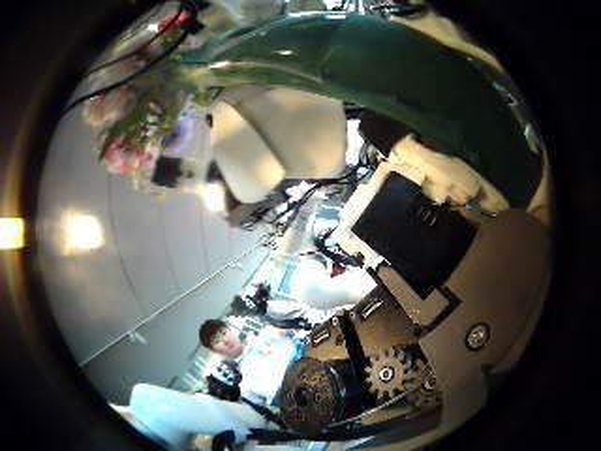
[INFO] range to pixel 333,284 (m): 0.342
